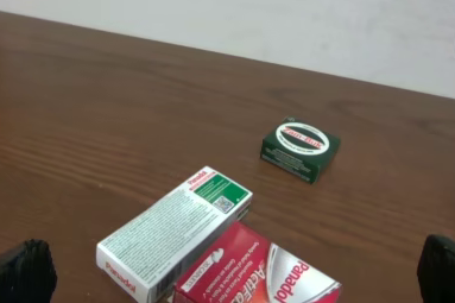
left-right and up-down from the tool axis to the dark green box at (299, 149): right: 7.2 centimeters / down: 12.1 centimeters
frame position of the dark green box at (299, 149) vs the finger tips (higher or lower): higher
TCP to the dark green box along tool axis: 26.1 centimeters
